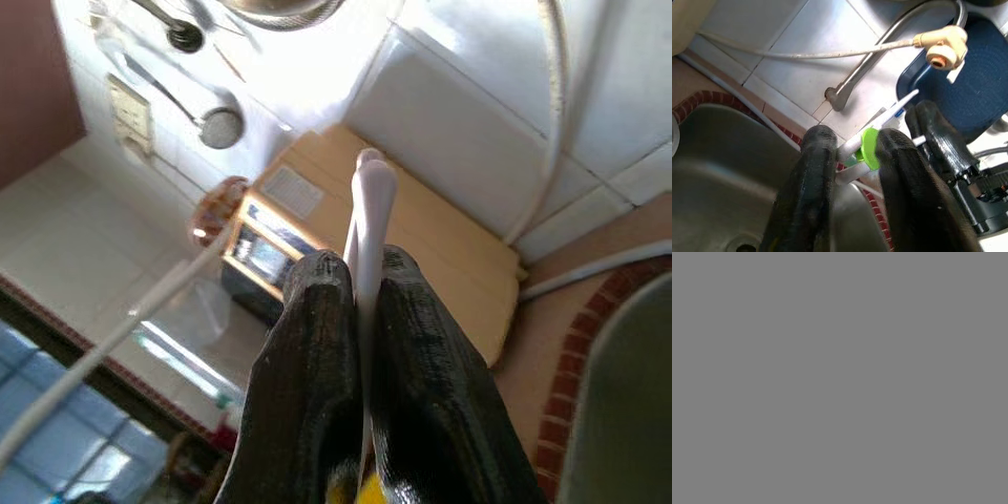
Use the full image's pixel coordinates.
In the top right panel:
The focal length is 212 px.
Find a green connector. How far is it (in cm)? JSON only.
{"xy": [869, 149], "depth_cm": 11.5}
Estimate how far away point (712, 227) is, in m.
0.346
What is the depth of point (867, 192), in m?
0.518
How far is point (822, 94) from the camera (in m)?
0.504
